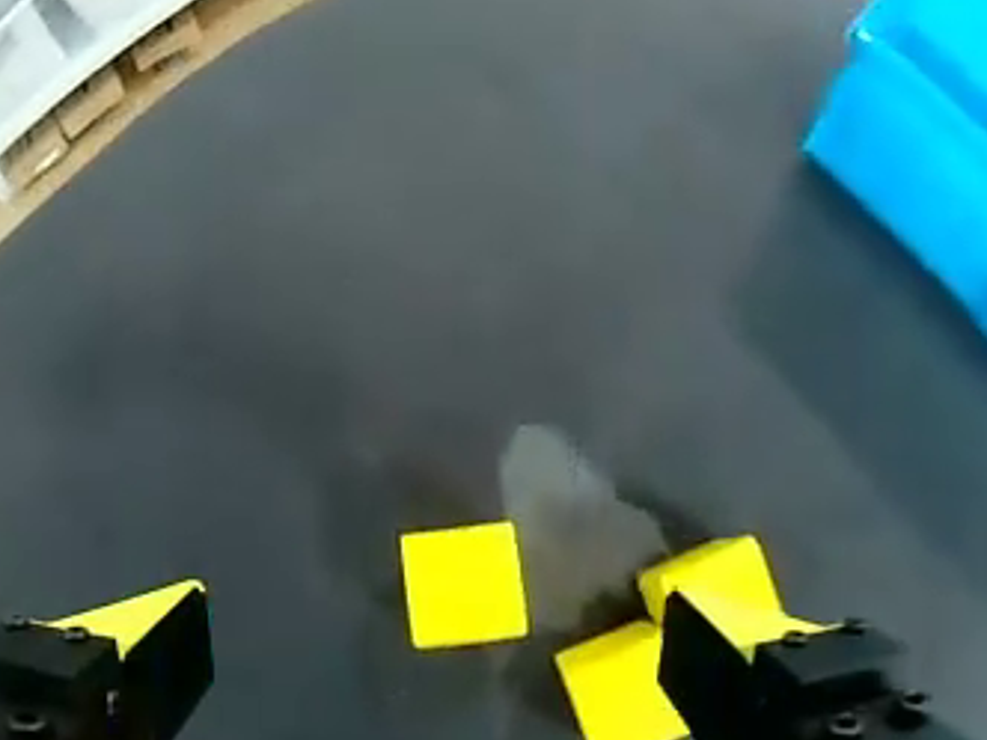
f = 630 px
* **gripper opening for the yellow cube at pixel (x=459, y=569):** 3cm
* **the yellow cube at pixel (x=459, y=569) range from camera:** 16cm
